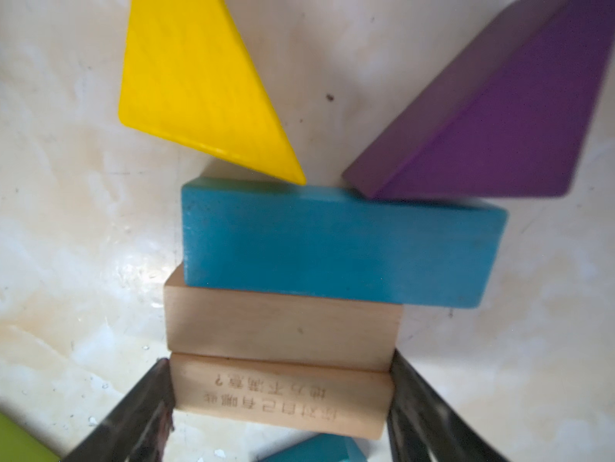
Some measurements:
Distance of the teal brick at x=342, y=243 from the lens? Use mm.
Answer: approximately 74 millimetres
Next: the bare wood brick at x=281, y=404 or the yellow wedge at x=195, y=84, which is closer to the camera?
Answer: the yellow wedge
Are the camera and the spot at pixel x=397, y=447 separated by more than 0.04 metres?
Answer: yes
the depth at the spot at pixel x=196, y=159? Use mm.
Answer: approximately 79 millimetres
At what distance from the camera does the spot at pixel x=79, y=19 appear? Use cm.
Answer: approximately 6.4 centimetres
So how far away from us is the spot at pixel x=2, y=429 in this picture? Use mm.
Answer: approximately 103 millimetres
